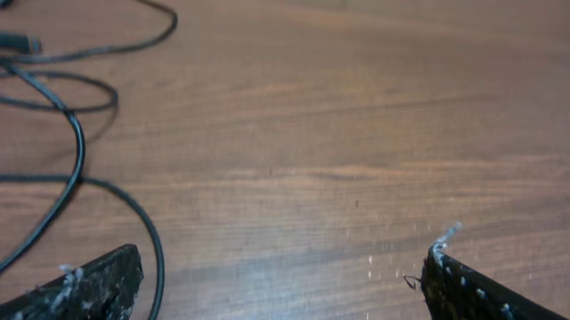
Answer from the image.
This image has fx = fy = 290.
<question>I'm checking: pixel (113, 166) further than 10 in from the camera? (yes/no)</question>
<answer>No</answer>
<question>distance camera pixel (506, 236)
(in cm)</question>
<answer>23.9 cm</answer>
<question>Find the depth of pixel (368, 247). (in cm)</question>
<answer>20.6 cm</answer>
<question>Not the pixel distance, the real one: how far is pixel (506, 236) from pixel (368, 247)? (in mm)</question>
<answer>130 mm</answer>
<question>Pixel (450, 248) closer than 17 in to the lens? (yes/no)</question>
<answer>Yes</answer>
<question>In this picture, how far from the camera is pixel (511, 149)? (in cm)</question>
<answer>32.9 cm</answer>
